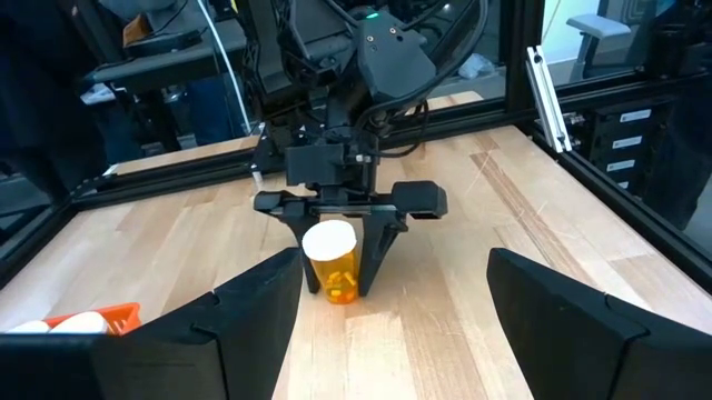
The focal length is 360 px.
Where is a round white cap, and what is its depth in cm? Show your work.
Location: (329, 238)
Opposite edges: (303, 240), (355, 240)
Span in pixels = 355 - 303 = 52 px
Physical span ~ 4.5 cm
Distance from the camera = focal length * physical span / span in pixels = 360 * 4.5 / 52 = 31.2 cm
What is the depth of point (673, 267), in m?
0.30
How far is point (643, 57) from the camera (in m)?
0.55
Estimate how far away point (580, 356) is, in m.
0.07
